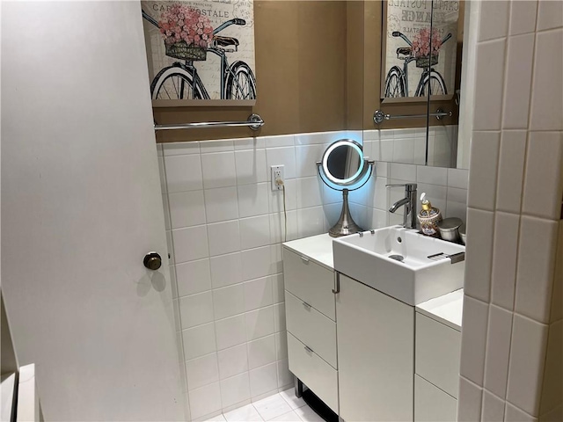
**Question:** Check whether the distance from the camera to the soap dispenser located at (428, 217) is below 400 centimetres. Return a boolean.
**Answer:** true

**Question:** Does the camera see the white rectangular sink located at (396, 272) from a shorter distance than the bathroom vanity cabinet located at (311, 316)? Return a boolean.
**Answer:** true

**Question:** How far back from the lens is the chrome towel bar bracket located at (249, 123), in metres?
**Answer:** 2.249

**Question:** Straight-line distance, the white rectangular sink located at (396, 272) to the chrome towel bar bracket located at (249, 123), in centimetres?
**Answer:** 85.3

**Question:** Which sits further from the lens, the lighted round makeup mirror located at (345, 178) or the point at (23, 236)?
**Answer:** lighted round makeup mirror located at (345, 178)

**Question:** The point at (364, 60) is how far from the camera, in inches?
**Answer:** 93.0

